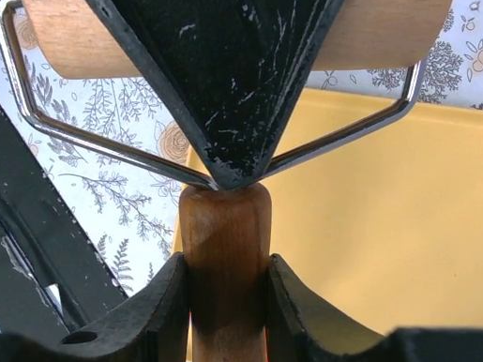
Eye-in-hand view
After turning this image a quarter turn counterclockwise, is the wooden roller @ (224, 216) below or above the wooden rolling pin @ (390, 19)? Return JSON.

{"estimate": "below"}

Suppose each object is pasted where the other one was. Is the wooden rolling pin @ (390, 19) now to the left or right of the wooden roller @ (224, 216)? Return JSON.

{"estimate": "left"}

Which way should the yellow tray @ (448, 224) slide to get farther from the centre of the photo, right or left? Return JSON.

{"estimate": "right"}

